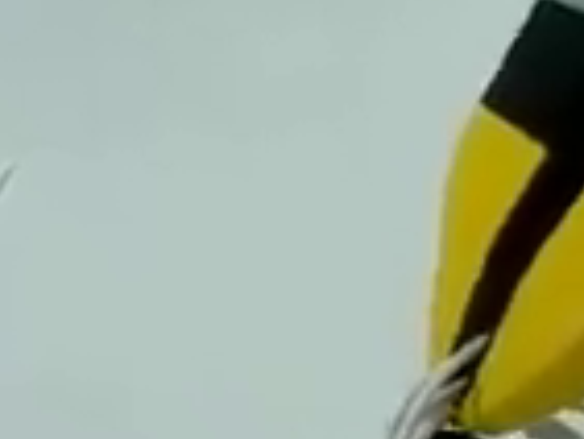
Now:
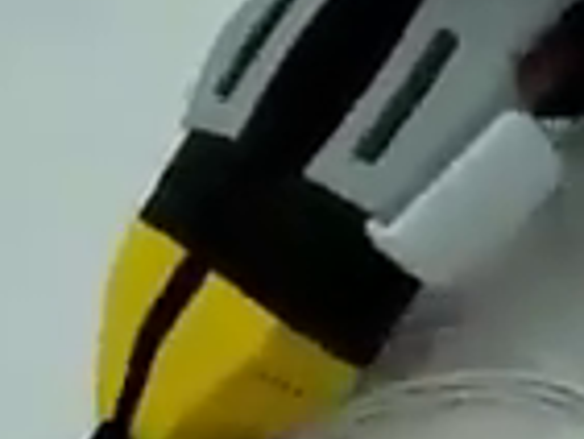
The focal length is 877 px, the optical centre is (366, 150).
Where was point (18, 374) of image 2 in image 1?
[200, 405]
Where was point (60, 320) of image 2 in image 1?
[234, 350]
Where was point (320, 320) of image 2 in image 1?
moved
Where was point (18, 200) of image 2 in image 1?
[174, 230]
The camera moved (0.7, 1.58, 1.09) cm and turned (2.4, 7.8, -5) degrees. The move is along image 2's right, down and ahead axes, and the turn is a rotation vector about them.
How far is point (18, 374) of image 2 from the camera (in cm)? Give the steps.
Match in image 1: (200, 405)
Lens distortion: too large to triangulate
Depth: about 20.3 cm
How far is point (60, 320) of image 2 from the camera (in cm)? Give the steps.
Match in image 1: (234, 350)
Lens distortion: too large to triangulate
Depth: about 21.8 cm
